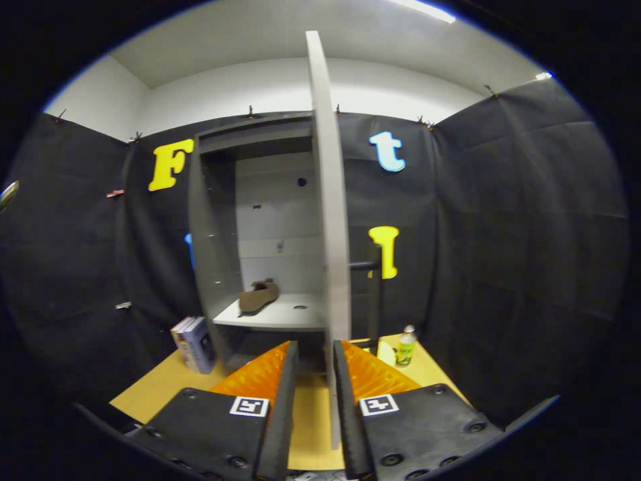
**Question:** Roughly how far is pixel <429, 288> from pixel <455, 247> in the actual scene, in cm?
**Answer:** Between pixel <429, 288> and pixel <455, 247>, the distance is 33.0 cm.

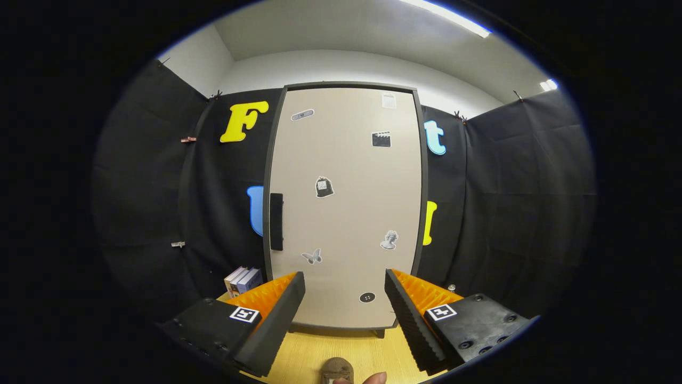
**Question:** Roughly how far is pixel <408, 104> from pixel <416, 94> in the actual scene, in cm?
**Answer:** Between pixel <408, 104> and pixel <416, 94>, the distance is 6.2 cm.

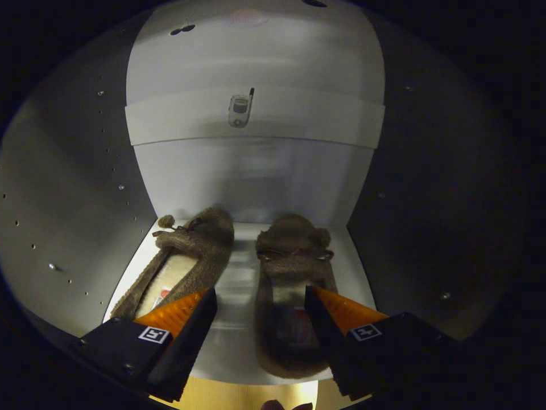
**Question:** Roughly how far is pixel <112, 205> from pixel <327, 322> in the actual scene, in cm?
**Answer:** Between pixel <112, 205> and pixel <327, 322>, the distance is 26.9 cm.

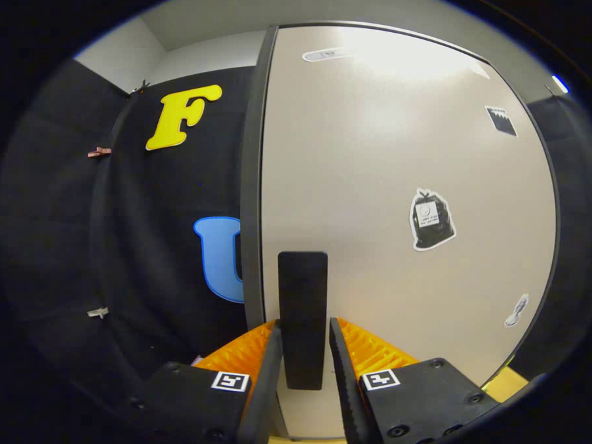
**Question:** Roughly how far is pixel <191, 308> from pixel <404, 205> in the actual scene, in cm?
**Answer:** Between pixel <191, 308> and pixel <404, 205>, the distance is 73.4 cm.

